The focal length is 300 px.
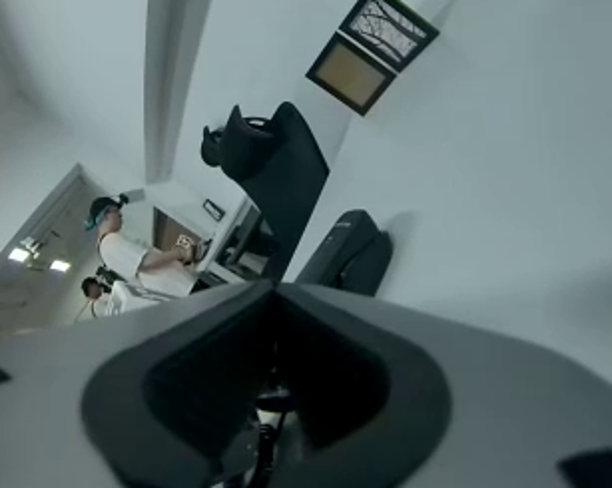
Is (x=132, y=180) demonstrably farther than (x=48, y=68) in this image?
Yes

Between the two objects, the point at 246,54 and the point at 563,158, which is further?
the point at 246,54

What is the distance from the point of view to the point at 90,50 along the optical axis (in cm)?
97.4

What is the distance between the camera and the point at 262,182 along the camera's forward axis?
0.962 meters

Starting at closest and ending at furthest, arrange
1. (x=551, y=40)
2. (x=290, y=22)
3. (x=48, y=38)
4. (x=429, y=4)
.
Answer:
1. (x=551, y=40)
2. (x=429, y=4)
3. (x=290, y=22)
4. (x=48, y=38)

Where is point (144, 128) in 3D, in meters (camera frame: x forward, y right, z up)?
(1.388, -0.865, 0.569)

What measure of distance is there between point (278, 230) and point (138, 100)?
3.043 feet

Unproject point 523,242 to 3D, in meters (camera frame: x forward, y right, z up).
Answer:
(0.159, 0.124, -0.006)

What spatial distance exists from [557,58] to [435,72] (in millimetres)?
218

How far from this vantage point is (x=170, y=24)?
82.8cm

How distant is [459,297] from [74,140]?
2.938m

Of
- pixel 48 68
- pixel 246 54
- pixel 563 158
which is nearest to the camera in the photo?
pixel 563 158

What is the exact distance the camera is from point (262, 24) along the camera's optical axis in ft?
2.492

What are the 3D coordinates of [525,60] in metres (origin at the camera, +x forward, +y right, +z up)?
(0.196, 0.196, 0.142)

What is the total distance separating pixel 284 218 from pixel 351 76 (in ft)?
1.780

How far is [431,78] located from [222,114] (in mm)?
1115

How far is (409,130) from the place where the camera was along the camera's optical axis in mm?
358

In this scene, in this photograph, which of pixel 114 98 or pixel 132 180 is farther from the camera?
pixel 132 180

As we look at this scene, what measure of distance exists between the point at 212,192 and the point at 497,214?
2.180 meters

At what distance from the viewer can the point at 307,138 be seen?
2.238 ft

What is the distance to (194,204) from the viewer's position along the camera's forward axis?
248.1cm

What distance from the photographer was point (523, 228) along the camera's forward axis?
0.162 m

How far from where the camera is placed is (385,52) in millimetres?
469
